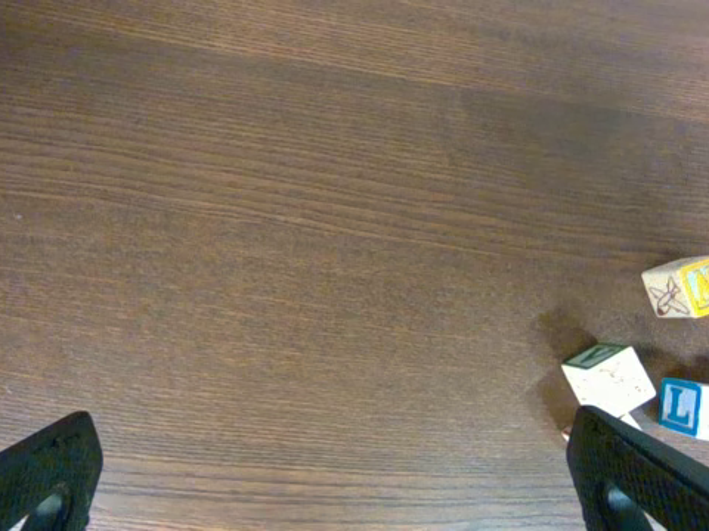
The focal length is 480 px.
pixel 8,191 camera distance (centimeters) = 28
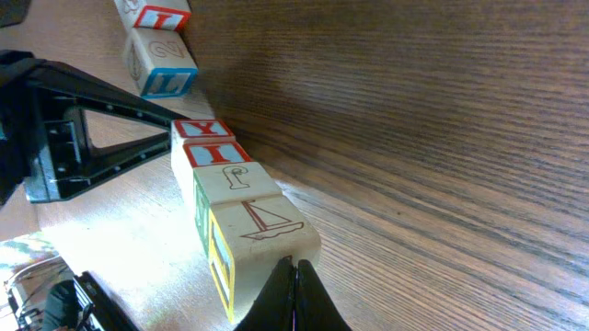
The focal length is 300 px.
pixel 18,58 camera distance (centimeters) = 17
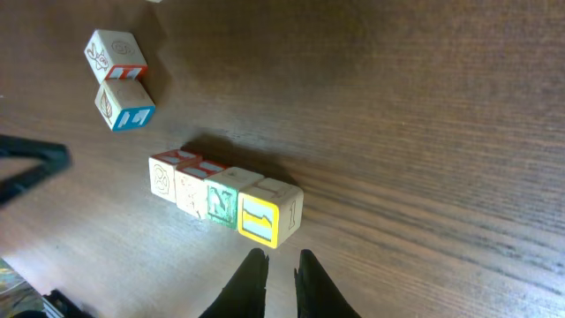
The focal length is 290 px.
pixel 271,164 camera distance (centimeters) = 20
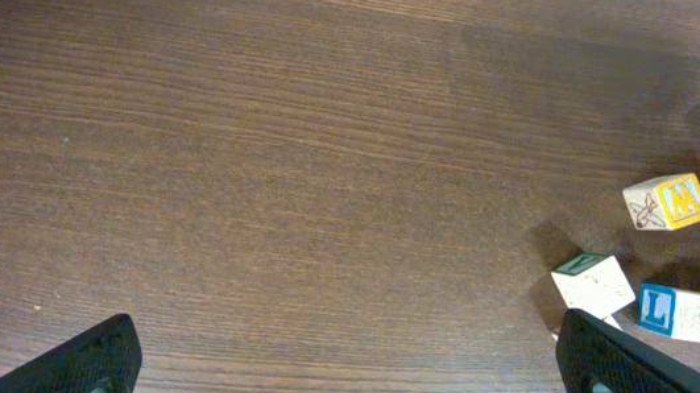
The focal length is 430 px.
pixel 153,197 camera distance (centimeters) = 28
